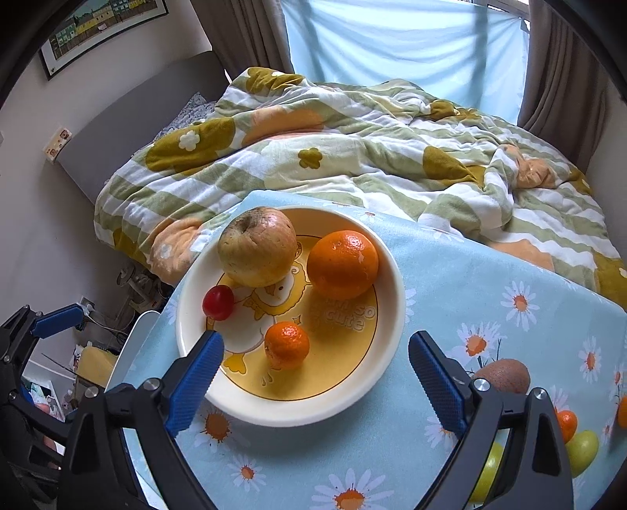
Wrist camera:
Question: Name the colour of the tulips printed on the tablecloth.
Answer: They're daisies, white with orange centres

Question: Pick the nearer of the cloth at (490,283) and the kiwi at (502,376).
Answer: the kiwi

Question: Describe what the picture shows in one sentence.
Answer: A gripper with blue-padded jaws is over a table with a blue floral cloth, where a plate holds several pieces of produce and more lie to the right, with an unmade bed and a curtained window behind.

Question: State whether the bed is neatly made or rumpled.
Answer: Rumpled

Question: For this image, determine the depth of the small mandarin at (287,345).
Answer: approximately 16.2 cm

